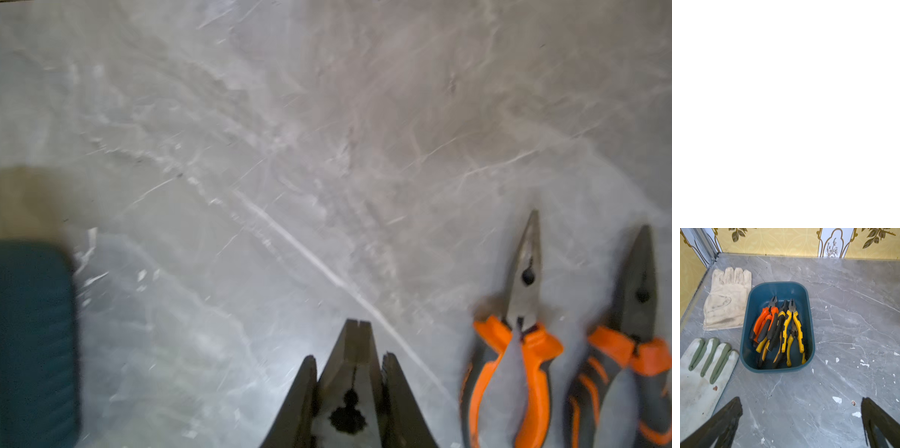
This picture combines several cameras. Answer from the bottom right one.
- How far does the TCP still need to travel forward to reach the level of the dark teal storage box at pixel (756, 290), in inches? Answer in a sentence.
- Counting only the direction the gripper points, the dark teal storage box at pixel (756, 290) is ahead of the jaw tips by 12.2 in.
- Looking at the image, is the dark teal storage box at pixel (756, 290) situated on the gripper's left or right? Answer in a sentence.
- The dark teal storage box at pixel (756, 290) lies to the gripper's left.
